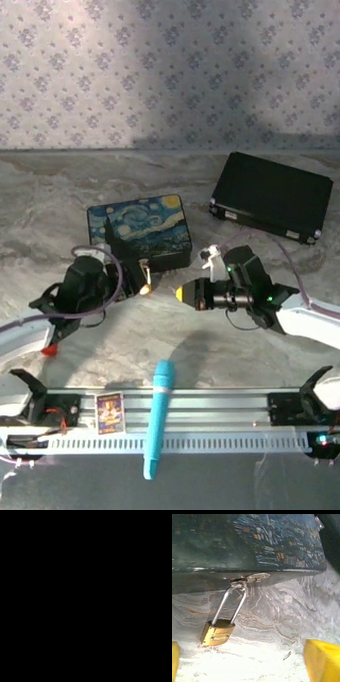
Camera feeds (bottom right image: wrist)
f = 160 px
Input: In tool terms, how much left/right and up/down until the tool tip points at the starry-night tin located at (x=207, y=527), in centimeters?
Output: 2.0 centimeters left and 6.4 centimeters up should do it.
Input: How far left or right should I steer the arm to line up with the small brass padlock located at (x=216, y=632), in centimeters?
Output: Maybe 2.3 centimeters left.
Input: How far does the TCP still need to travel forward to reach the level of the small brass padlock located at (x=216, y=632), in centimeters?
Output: Close to 5.3 centimeters.
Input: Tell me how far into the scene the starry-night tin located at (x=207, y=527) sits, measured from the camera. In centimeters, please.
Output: Close to 9.5 centimeters.
